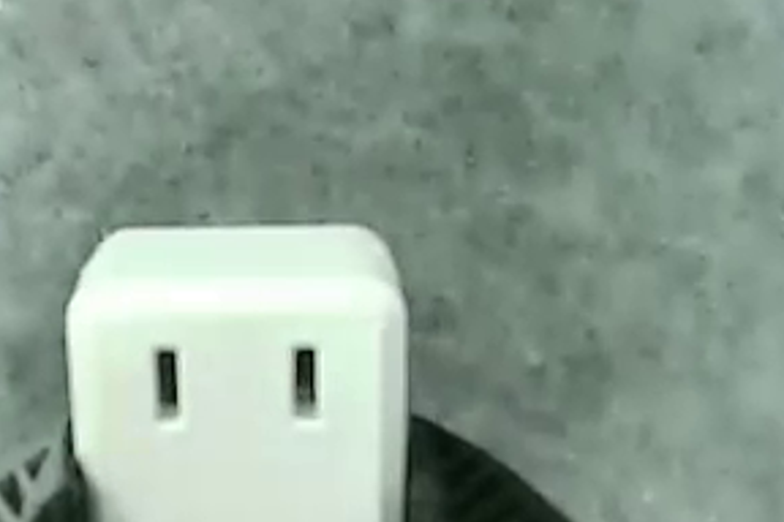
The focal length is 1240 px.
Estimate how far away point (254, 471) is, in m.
0.105
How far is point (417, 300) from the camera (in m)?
0.134
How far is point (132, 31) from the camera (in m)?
0.123
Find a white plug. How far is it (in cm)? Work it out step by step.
Pixel: (238, 352)
Edge pixels: (94, 506), (401, 499)
Span in the image = √((401 - 94)² + (506 - 499)²) = 307 px
Actual span ≈ 2.6 cm
Distance from the camera = focal length × actual span / span in the image = 1240 × 2.6 / 307 = 10.5 cm
